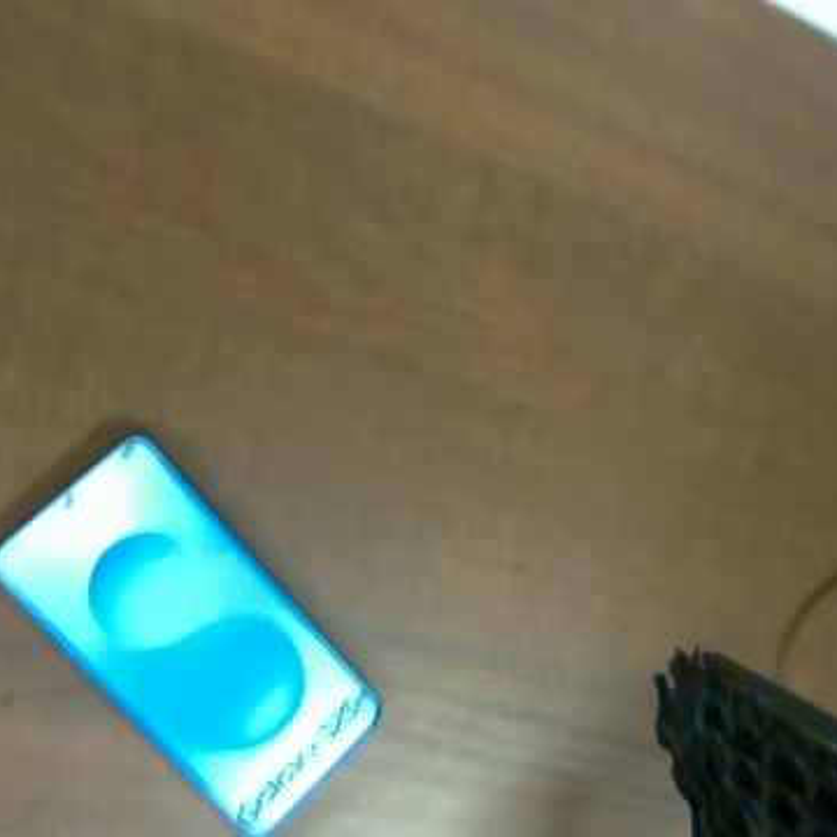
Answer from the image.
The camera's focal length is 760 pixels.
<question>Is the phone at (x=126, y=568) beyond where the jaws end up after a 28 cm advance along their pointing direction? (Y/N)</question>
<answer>N.</answer>
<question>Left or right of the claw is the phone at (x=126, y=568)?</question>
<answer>Left.</answer>
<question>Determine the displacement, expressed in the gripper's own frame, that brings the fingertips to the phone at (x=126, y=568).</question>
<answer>7.8 cm left, 10.6 cm down and 16.3 cm forward.</answer>
